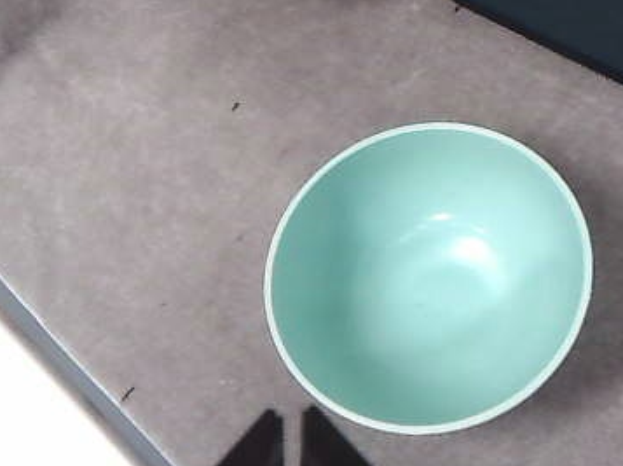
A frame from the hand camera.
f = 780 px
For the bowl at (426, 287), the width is 11.7 centimeters.
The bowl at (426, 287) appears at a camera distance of 34.1 centimeters.
